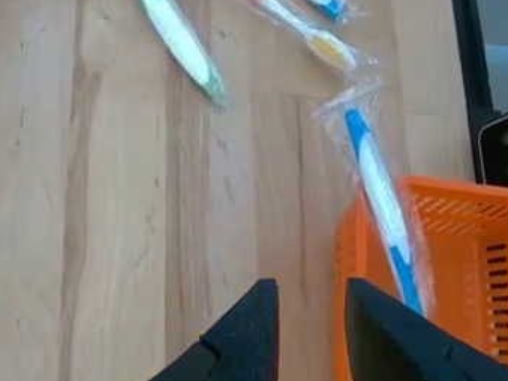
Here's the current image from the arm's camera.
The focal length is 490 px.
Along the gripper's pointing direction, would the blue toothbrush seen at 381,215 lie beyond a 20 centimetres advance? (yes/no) No
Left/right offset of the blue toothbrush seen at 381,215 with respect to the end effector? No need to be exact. Right 4 centimetres
